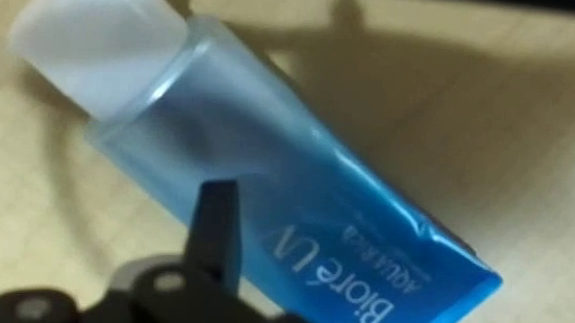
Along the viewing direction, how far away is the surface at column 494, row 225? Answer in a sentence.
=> The range from the camera to the surface at column 494, row 225 is 23.3 cm.
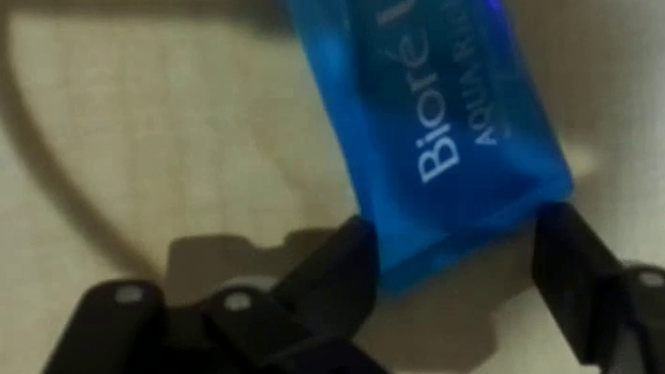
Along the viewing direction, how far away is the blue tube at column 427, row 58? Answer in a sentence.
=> The range from the camera to the blue tube at column 427, row 58 is 13.8 cm.
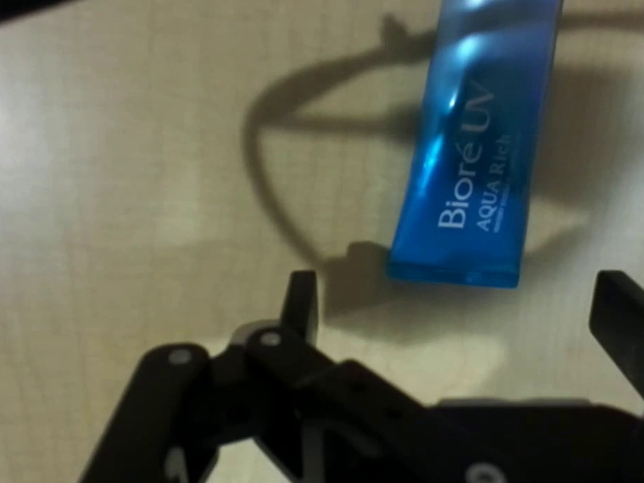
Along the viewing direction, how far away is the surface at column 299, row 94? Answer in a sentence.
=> The range from the camera to the surface at column 299, row 94 is 18.8 cm.
